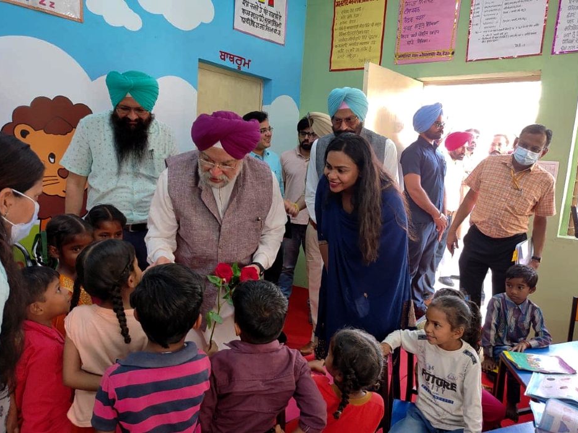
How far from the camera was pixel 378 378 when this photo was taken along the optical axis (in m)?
1.53

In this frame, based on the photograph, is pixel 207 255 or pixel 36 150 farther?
pixel 36 150

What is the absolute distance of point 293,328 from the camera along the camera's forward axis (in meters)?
4.00

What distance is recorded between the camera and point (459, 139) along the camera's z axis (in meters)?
4.70

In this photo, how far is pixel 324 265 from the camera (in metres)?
2.38

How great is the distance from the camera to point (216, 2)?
404 centimetres

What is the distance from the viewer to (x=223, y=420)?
1392 mm

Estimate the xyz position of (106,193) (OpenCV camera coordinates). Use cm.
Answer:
(-106, -14, 256)

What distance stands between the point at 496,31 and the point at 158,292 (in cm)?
404

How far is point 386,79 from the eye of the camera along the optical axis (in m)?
4.14

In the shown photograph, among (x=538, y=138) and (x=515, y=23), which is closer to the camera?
(x=538, y=138)

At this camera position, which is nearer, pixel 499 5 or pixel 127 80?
pixel 127 80

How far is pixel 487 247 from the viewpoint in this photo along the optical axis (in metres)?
3.26

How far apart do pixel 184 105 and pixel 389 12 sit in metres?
2.39

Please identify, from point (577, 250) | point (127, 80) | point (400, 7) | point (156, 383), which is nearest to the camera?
point (156, 383)

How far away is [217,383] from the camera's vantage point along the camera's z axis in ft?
4.48

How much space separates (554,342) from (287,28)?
160 inches

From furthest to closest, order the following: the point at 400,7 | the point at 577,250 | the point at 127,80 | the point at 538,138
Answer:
the point at 400,7, the point at 577,250, the point at 538,138, the point at 127,80

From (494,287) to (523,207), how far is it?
64 centimetres

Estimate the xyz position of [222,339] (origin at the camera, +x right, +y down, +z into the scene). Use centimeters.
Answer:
(-30, 56, 201)

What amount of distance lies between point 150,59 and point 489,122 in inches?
147

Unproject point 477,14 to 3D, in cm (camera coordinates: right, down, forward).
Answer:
(174, -187, 408)

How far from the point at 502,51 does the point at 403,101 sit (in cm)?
96
